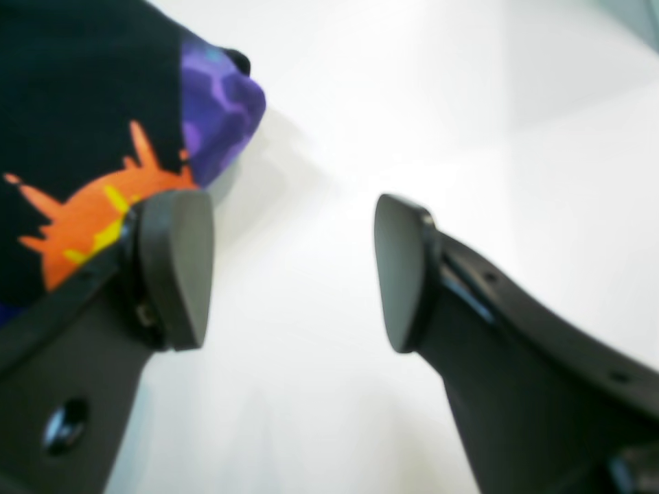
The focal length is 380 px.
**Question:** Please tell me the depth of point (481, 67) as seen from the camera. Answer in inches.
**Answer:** Somewhere near 10.5 inches.

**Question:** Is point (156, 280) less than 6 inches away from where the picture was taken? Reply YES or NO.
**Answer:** YES

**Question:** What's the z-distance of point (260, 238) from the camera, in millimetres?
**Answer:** Somewhere near 208 millimetres.

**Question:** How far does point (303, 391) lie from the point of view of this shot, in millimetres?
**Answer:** Roughly 187 millimetres from the viewpoint.

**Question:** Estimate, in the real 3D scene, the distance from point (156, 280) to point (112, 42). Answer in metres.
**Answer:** It's about 0.151 metres.

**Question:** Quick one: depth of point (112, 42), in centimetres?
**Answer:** 16.7 centimetres, roughly.

